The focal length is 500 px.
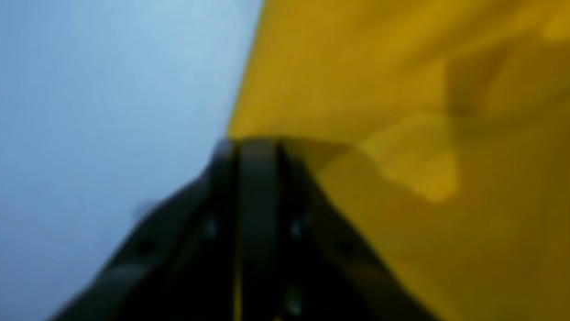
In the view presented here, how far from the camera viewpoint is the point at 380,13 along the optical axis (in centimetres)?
12.3

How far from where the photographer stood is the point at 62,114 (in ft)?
0.478

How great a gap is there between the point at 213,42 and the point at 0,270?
10.8 centimetres

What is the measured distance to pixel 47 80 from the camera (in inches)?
5.67

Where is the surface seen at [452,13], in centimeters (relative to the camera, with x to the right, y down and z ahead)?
(4.0, -3.5, 12.5)

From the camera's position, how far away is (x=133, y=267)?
0.078m

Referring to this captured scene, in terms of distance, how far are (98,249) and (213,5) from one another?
83 millimetres

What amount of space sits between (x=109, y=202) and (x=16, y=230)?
37mm

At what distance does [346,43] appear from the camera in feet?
0.405

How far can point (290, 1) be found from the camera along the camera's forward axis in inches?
4.90

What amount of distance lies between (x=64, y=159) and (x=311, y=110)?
0.256 ft

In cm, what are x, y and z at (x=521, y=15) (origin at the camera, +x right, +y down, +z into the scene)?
(5.6, -3.4, 12.5)

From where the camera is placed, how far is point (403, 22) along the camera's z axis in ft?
0.405

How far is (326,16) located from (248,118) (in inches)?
1.22

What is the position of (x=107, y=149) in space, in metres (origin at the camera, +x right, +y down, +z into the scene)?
(-0.053, -0.003, 0.146)

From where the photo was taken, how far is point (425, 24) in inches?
4.87

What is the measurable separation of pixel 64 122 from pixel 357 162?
0.285 feet

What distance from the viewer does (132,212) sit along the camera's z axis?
0.490 ft
